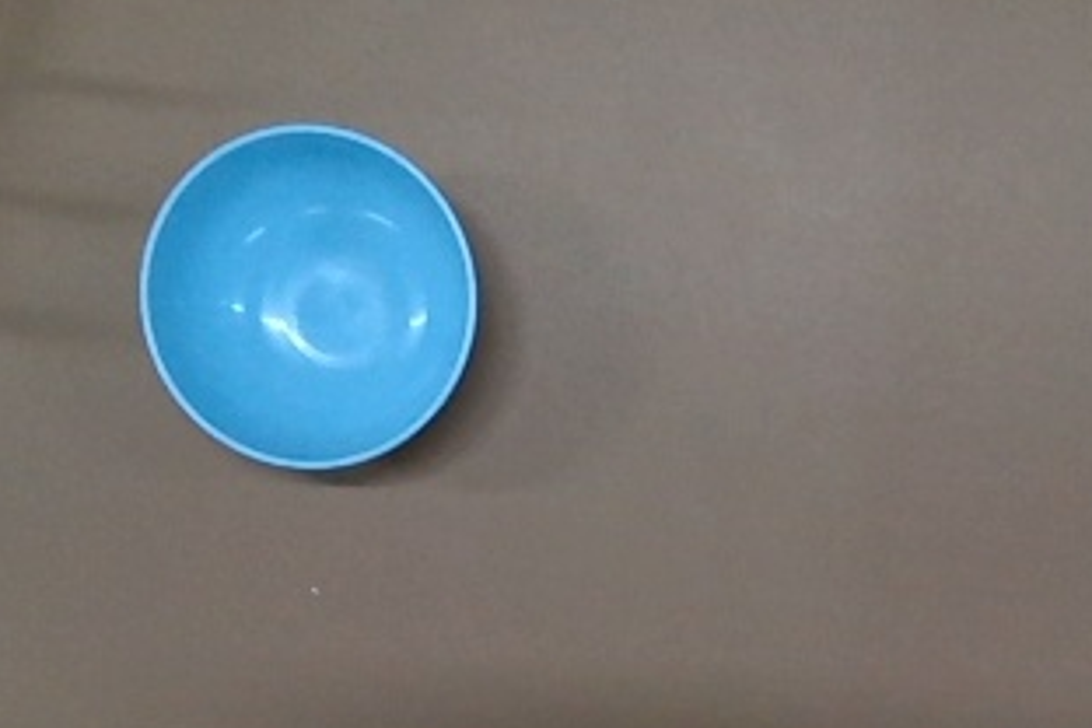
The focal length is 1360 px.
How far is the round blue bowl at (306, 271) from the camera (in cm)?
54.0
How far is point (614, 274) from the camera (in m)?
0.582
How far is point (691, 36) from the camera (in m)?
0.570
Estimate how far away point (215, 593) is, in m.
0.603
